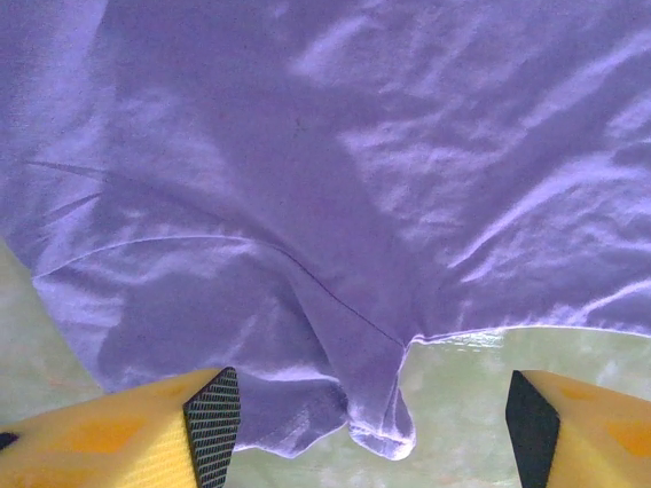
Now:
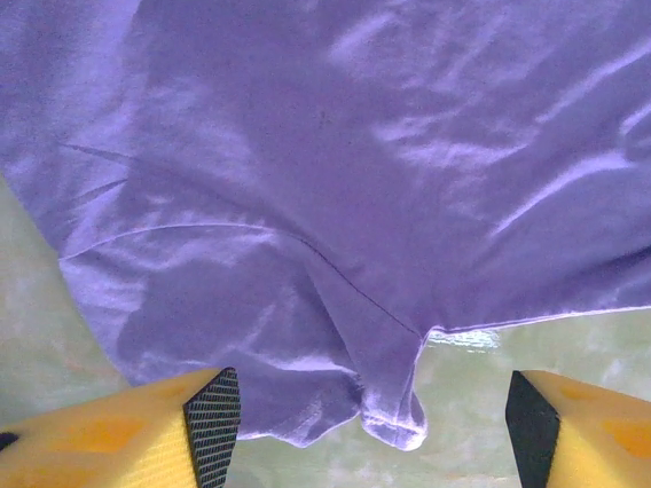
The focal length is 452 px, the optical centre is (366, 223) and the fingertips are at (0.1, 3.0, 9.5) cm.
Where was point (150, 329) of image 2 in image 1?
[131, 344]
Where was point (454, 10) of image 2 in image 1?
[431, 11]
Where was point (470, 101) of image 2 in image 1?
[450, 104]
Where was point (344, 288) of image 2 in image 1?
[324, 298]
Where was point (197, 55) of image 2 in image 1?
[165, 65]
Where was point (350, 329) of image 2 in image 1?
[332, 340]
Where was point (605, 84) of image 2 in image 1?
[591, 83]
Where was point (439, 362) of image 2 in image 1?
[430, 366]
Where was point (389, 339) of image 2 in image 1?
[371, 349]
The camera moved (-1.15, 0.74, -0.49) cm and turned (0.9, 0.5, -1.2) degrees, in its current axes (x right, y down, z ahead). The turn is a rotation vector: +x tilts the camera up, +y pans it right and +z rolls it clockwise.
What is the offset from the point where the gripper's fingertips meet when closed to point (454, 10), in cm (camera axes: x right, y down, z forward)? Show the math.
In image 1: (431, 11)
Lens distortion: small
With the camera's turn undone = (431, 11) rotated by (-0.9, -0.5, 1.2) degrees = (431, 21)
Shift in x = 431 − 454 = -23 px
Pixels from centre = 431 − 366 = 65 px
Depth = (focal length × move right − pixels from centre × move ahead) / shift = (452 × (-1.15) − 65 × (-0.49)) / (-23) = (-519.8 − (-31.85)) / (-23) = -487.95 / (-23) = 21.2 cm
Right of the camera = (x − centre x) × depth / focal length = (454 − 366) × 21.2 / 452 = 4.1 cm
Down from the camera = (y − centre y) × depth / focal length = (10 − 223) × 21.2 / 452 = -10.0 cm
From the fingertips = (right, down, depth) − fingertips = (4.1, -10.0, 21.2) − (0.1, 3.0, 9.5) = (4.0, -13.0, 11.7) cm
Between the fingers? no
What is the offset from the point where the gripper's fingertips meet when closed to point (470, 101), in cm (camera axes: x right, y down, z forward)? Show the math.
In image 1: (450, 104)
Lens distortion: small
With the camera's turn undone = (450, 104) rotated by (-0.9, -0.5, 1.2) degrees = (448, 113)
Shift in x = 448 − 470 = -22 px
Pixels from centre = 448 − 366 = 82 px
Depth = (focal length × move right − pixels from centre × move ahead) / shift = (452 × (-1.15) − 82 × (-0.49)) / (-22) = (-519.8 − (-40.18)) / (-22) = -479.62 / (-22) = 21.8 cm
Right of the camera = (x − centre x) × depth / focal length = (470 − 366) × 21.8 / 452 = 5.0 cm
Down from the camera = (y − centre y) × depth / focal length = (101 − 223) × 21.8 / 452 = -5.9 cm
From the fingertips = (right, down, depth) − fingertips = (5.0, -5.9, 21.8) − (0.1, 3.0, 9.5) = (4.9, -8.9, 12.3) cm
Between the fingers? no
